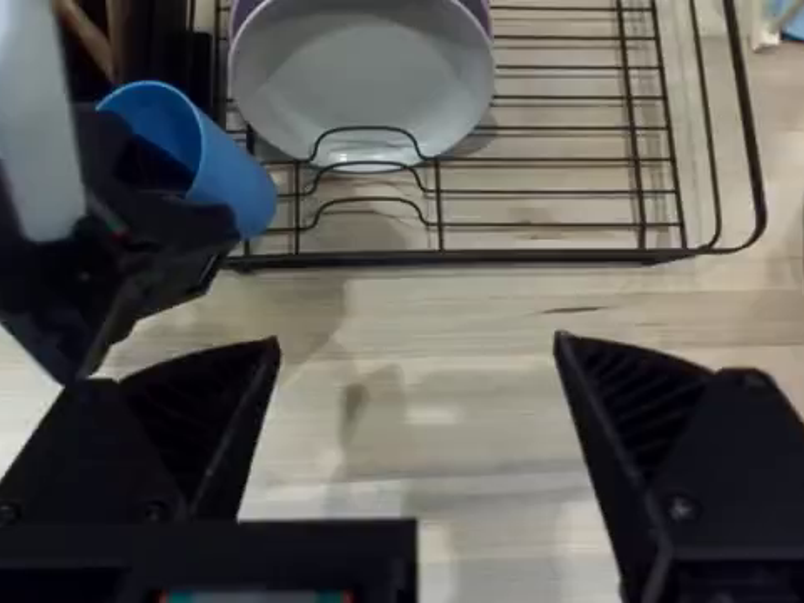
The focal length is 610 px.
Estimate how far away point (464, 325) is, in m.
0.468
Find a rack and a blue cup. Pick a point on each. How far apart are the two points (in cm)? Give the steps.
Rack: pixel (603, 173), depth ≈ 49.6 cm
Blue cup: pixel (153, 106), depth ≈ 32.8 cm
Gap across the image ≈ 29.5 cm
Depth gap = 49.6 - 32.8 = 16.8 cm
Straight-line distance = √(gap across the image² + depth gap²) = √(29.5² + 16.8²) = 33.9 cm
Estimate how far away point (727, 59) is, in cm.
52.6
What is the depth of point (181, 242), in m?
0.229
